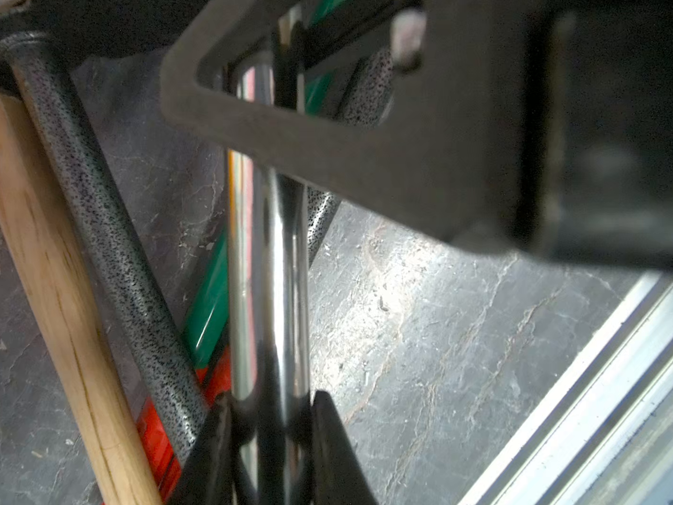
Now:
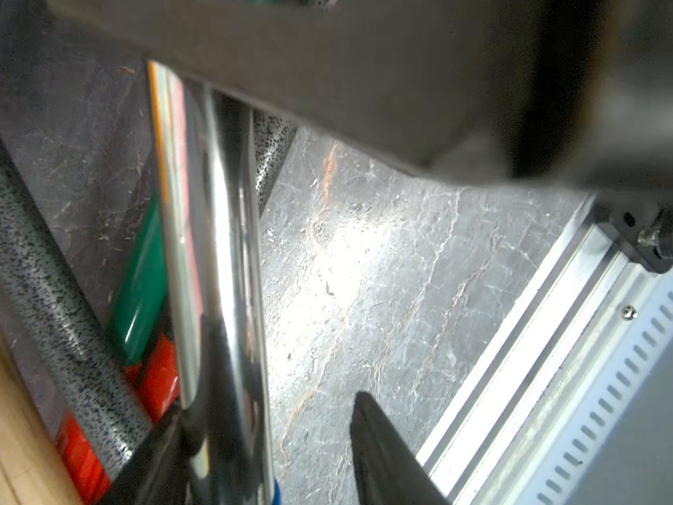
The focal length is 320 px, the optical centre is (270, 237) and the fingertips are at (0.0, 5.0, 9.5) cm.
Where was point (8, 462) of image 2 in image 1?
[103, 435]
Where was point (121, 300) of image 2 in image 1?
[195, 310]
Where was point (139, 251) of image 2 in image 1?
[211, 271]
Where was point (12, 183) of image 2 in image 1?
[120, 212]
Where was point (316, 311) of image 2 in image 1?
[370, 325]
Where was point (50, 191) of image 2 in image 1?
[143, 204]
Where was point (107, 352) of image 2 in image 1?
[183, 356]
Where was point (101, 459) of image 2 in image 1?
[174, 447]
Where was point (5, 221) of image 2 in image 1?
[114, 243]
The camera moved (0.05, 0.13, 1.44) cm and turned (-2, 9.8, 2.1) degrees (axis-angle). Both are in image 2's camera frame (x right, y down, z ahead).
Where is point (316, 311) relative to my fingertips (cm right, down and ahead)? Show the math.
In image 1: (370, 325)
Lens distortion: small
Corrected for the turn = (370, 325) rotated by (2, -9.8, -2.1) degrees = (315, 307)
Parallax in y = 307 − 311 = -4 px, too small to triangulate
Estimated depth ≈ 18.4 cm
Right of the camera ≈ 2.7 cm
Down from the camera ≈ 4.0 cm
Offset = (right, down, depth) − fingertips = (2.7, 4.0, 18.4) − (0.0, 5.0, 9.5) = (2.7, -1.0, 8.9) cm
If I closed now, would that point be between the fingertips? no
